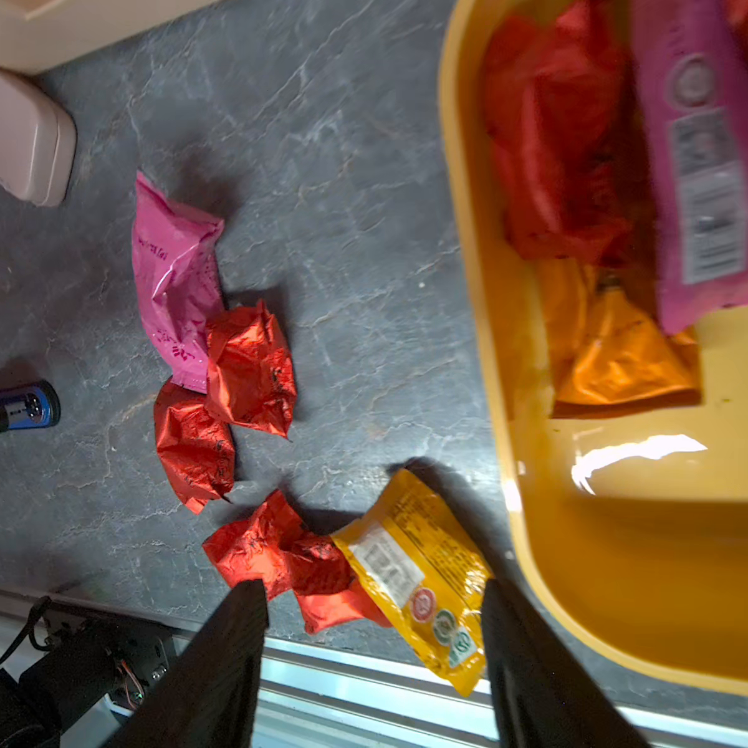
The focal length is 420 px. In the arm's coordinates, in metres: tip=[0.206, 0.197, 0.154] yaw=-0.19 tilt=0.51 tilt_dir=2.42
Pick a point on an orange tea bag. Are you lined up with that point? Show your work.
Orange tea bag: at (619, 350)
Going straight down, the gripper lands at: (490, 416)
Offset right in the picture ≈ 0.052 m
Offset up in the picture ≈ 0.043 m
Picture right, in the arm's axes = (cos(yaw), sin(yaw)) = (cos(-0.19), sin(-0.19)) = (0.982, -0.189)
Picture up, in the arm's axes = (-sin(yaw), cos(yaw)) = (0.189, 0.982)
Move = offset right × picture right + offset up × picture up = 0.052 × (0.982, -0.189) + 0.043 × (0.189, 0.982) = (0.059, 0.032) m
New position = tip + move = (0.206, 0.197) + (0.059, 0.032) = (0.265, 0.229) m
Length of the move = √(0.059² + 0.032²) = 0.067 m
Lined up (within 0.02 m)? 0.067 ≥ 0.02, so no
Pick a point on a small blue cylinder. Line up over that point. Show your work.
Small blue cylinder: at (9, 408)
Going straight down, the gripper lands at: (490, 416)
Offset right in the picture ≈ -0.402 m
Offset up in the picture ≈ -0.041 m
Picture right, in the arm's axes = (cos(yaw), sin(yaw)) = (cos(-0.19), sin(-0.19)) = (0.982, -0.189)
Picture up, in the arm's axes = (-sin(yaw), cos(yaw)) = (0.189, 0.982)
Move = offset right × picture right + offset up × picture up = -0.402 × (0.982, -0.189) + (-0.041) × (0.189, 0.982) = (-0.403, 0.036) m
New position = tip + move = (0.206, 0.197) + (-0.403, 0.036) = (-0.197, 0.233) m
Length of the move = √((-0.403)² + 0.036²) = 0.405 m
Lined up before moving (within 0.02 m)? 0.405 ≥ 0.02, so no
